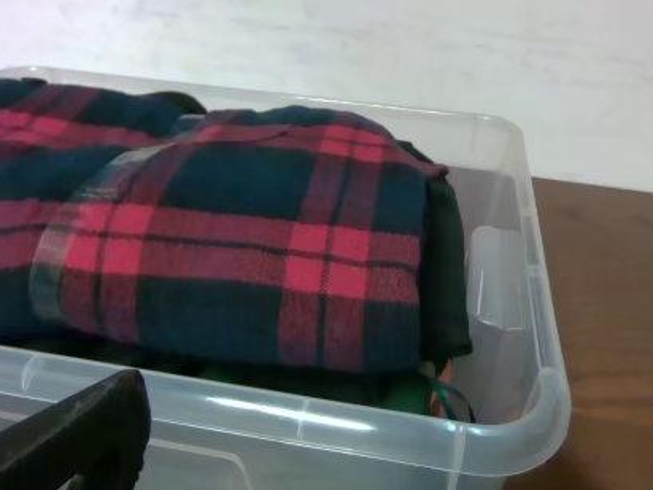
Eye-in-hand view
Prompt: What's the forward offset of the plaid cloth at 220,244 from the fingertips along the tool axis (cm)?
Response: around 9.0 centimetres

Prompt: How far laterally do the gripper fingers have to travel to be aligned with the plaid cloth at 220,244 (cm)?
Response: 6.5 centimetres left

